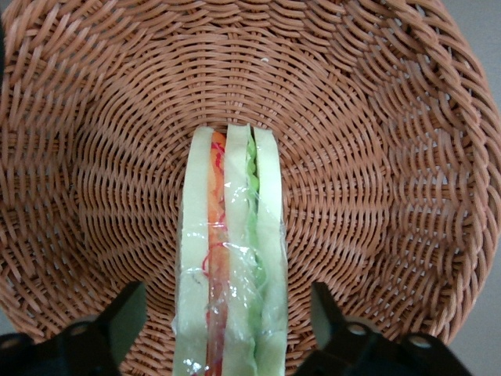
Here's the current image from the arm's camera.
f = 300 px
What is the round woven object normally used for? It is normally used for holding or carrying things.
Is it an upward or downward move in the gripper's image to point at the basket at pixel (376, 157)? up
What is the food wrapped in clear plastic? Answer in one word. Sandwich
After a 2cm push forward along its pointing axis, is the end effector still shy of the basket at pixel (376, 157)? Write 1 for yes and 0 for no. 1
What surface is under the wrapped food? It is on the woven wicker inside of a brown basket.
